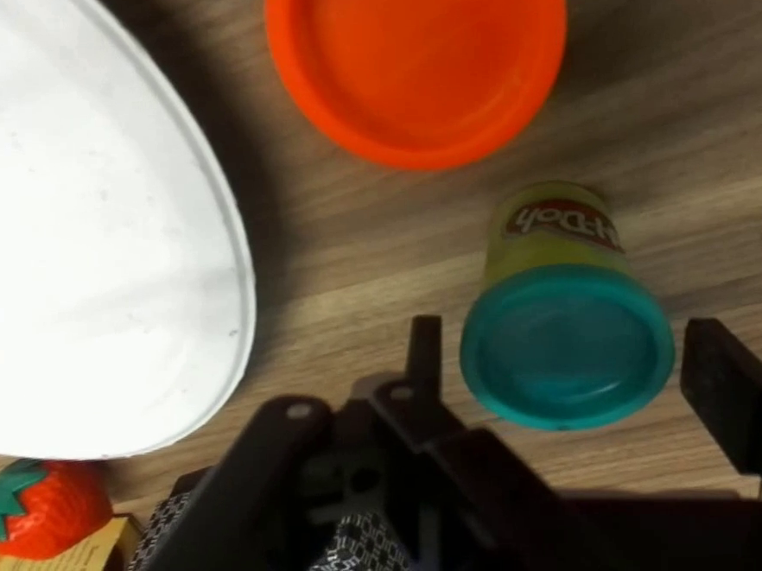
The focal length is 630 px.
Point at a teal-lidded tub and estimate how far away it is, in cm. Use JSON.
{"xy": [567, 355], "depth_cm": 14.5}
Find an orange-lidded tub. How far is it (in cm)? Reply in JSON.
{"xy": [415, 53], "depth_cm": 11.2}
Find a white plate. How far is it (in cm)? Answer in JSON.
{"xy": [48, 233], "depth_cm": 20.6}
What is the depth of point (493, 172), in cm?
18.3
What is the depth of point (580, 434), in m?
0.253
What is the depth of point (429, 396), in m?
0.121
